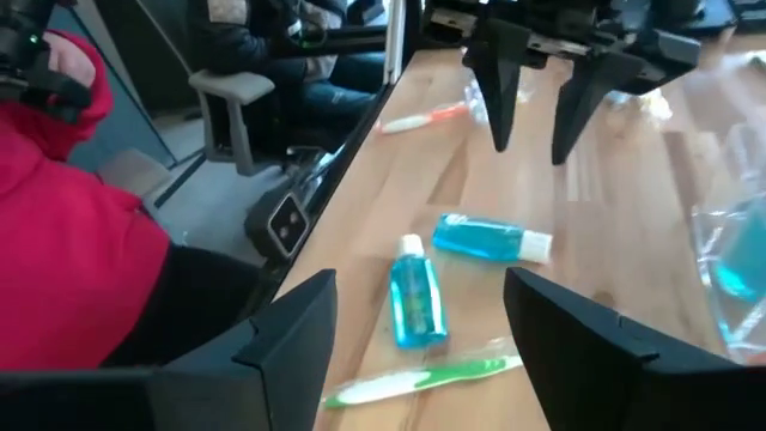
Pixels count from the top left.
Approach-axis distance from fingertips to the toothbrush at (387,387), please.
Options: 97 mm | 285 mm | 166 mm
97 mm
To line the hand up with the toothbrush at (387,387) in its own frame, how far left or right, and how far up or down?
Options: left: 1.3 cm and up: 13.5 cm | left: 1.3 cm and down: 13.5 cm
left: 1.3 cm and down: 13.5 cm
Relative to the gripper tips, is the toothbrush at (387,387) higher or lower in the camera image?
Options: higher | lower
lower
